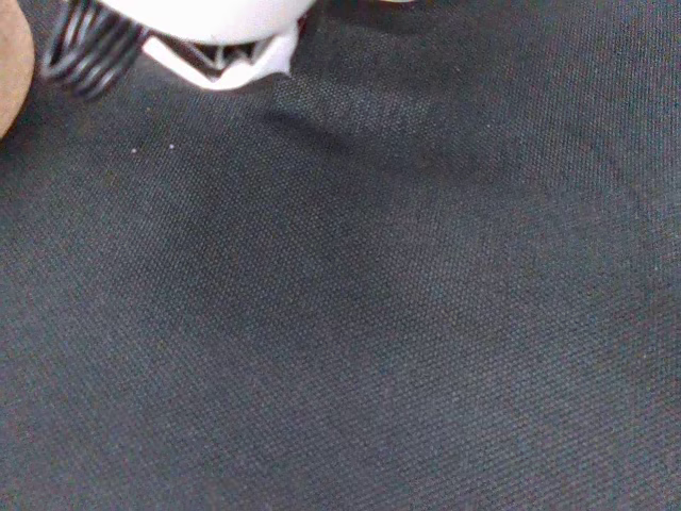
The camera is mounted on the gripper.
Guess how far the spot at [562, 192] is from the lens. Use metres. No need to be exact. ~0.12 m
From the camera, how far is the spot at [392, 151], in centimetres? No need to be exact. ~13 cm
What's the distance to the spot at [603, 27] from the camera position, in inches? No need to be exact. ~6 in
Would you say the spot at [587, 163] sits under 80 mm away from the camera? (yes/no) no
